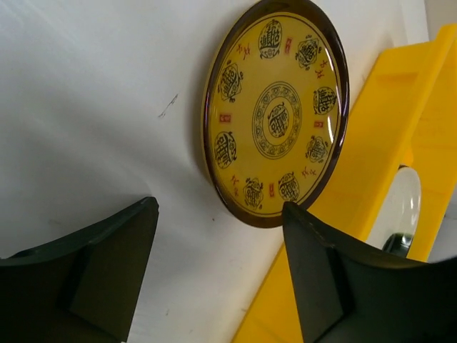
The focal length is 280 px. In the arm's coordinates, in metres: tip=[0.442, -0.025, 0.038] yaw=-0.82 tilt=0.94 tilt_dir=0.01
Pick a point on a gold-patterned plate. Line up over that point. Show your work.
Gold-patterned plate: at (276, 99)
Where the gripper would land: (190, 194)
Error right in the picture: about 0.070 m
Error up in the picture: about 0.055 m
Picture right, in the arm's axes = (cos(yaw), sin(yaw)) = (cos(-0.82), sin(-0.82)) = (0.682, -0.731)
Picture up, in the arm's axes = (-sin(yaw), cos(yaw)) = (0.731, 0.682)
Move = error right * picture right + error up * picture up = 0.070 * (0.682, -0.731) + 0.055 * (0.731, 0.682) = (0.088, -0.014) m
New position = tip + move = (0.442, -0.025) + (0.088, -0.014) = (0.530, -0.039) m
Distance to move = sqrt(0.088^2 + (-0.014)^2) = 0.089 m
Already lined up (within 0.02 m)? 0.089 >= 0.02, so no
